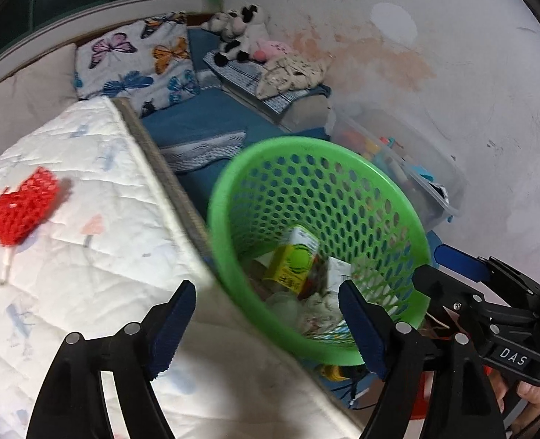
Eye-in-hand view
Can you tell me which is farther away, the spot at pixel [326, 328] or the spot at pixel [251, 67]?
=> spot at pixel [251, 67]
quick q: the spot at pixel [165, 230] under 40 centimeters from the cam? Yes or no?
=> Yes.
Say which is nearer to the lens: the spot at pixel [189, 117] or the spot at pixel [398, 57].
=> spot at pixel [398, 57]
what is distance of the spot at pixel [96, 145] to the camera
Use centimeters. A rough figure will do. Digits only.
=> 23
